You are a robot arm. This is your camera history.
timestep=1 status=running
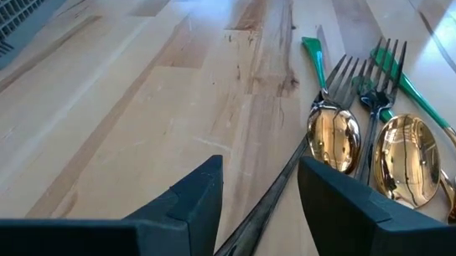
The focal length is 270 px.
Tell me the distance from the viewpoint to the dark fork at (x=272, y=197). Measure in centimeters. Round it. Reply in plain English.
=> I'd say 15 cm.
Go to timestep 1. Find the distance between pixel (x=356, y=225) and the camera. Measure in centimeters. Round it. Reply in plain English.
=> 6 cm or so.
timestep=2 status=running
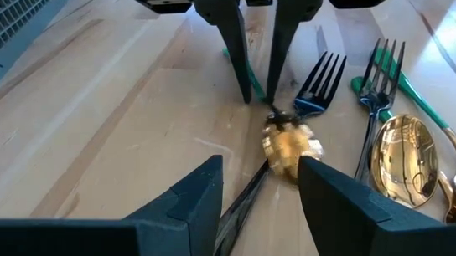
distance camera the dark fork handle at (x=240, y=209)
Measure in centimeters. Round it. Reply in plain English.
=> 15 cm, roughly.
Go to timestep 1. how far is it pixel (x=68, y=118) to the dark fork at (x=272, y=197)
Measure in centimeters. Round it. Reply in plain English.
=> Just about 16 cm.
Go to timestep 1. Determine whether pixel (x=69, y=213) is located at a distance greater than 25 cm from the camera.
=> no
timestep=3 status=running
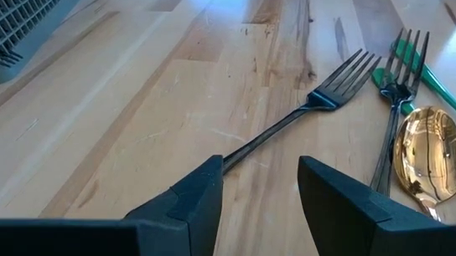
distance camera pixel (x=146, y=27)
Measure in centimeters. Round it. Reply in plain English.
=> Depth: 31 cm.
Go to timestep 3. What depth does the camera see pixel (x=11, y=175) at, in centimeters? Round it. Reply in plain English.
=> Looks like 17 cm.
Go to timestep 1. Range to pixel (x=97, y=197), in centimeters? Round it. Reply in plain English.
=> Around 15 cm.
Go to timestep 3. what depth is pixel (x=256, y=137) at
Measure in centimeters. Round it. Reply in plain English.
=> It's roughly 18 cm from the lens.
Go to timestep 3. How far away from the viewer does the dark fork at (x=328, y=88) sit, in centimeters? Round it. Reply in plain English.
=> Roughly 21 cm.
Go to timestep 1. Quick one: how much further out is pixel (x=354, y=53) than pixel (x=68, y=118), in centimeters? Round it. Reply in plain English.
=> Pixel (x=354, y=53) sits 5 cm further back.
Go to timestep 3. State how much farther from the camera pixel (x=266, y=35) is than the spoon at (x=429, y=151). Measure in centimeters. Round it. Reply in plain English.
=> Just about 14 cm.
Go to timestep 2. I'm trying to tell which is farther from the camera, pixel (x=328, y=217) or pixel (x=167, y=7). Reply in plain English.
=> Looks like pixel (x=167, y=7).
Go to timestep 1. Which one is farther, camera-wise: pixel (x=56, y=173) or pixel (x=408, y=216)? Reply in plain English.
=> Pixel (x=56, y=173), it's more distant.
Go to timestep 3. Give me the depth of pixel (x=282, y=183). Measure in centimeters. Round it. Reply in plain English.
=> 15 cm from the camera.
